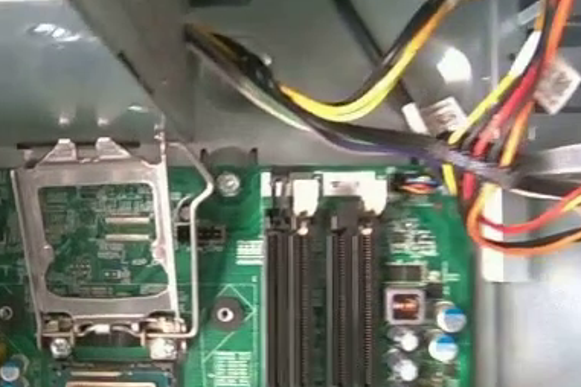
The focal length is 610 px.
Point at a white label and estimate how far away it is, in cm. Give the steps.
Pixel: (561, 79)
Edges: (540, 104), (569, 67)
Span in pixels = √((569 - 540)² + (104 - 67)²) = 47 px
Real span ≈ 1.4 cm
Depth = focal length × real span / span in pixels = 610 × 1.4 / 47 = 18.2 cm
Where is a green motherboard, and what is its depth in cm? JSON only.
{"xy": [334, 294], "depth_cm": 19.5}
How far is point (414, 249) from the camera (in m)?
0.20
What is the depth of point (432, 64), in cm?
20.9
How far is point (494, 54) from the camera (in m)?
0.20
